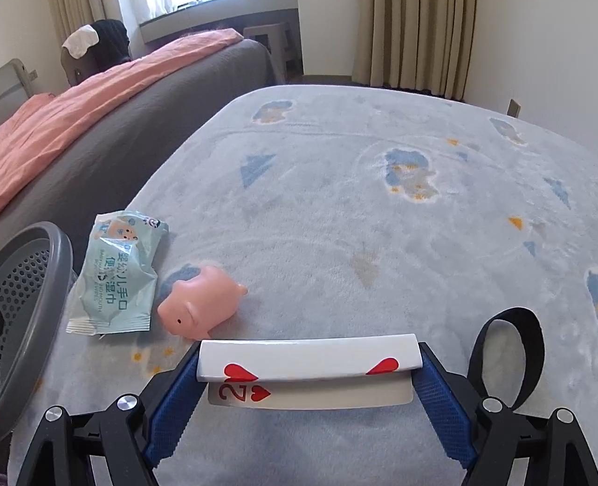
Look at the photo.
Operator: What's the z-distance of the spot at (432,229) from the camera?
Robot: 19.9 cm
Operator: How far away does the spot at (132,251) sit from the point where this was shot?
Robot: 17.6 cm
Operator: Quick one: the spot at (471,97) or the spot at (211,148), which is farther out from the camera?
Robot: the spot at (471,97)
Operator: Would you say the spot at (457,187) sits under 10 cm away from the camera?
Robot: no
Operator: From the camera's point of view, is the spot at (326,362) more than 20 cm away?
Robot: no
Operator: Give me the range from the camera to the spot at (141,203).
Robot: 25.3 cm
Operator: How far do you reckon the spot at (457,187) is from the spot at (432,229)?
Robot: 6.8 cm
Operator: For the log: distance between the spot at (326,362) and the spot at (141,203)?
Robot: 24.4 cm
